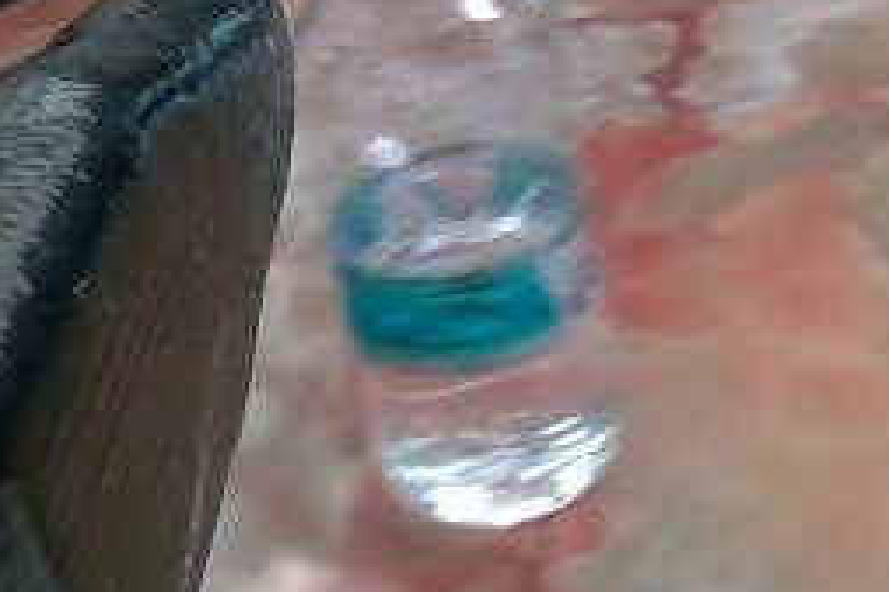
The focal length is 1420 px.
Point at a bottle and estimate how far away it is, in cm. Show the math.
Pixel: (432, 57)
Endpoints: (331, 196), (577, 156)
Size in pixels = √((577 − 331)² + (196 − 156)²) = 249 px
True size ≈ 4.6 cm
Depth = focal length × true size / size in pixels = 1420 × 4.6 / 249 = 26.2 cm
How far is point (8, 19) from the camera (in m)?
0.653
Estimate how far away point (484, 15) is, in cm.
25.3
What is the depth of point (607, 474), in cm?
29.7
